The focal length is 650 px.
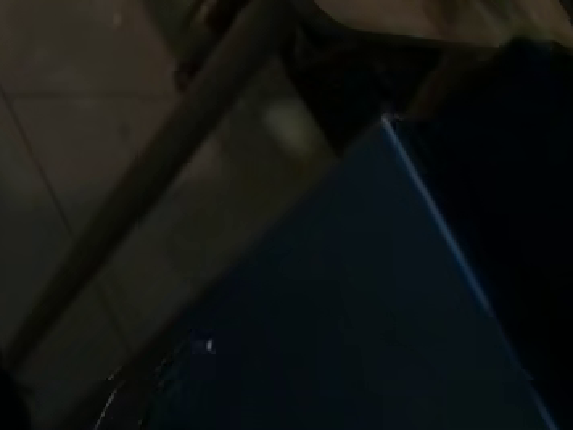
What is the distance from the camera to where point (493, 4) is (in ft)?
1.998

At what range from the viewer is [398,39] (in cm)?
48.1

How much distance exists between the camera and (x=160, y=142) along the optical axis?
0.664 metres

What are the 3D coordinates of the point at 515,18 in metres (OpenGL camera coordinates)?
(0.227, 0.194, -0.632)

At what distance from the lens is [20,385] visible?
95.8 cm

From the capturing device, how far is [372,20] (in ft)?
1.521

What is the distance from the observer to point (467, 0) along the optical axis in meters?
0.575

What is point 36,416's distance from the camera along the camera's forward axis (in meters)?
0.960

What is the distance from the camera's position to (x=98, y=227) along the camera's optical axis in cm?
72.7

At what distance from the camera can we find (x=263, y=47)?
599 millimetres
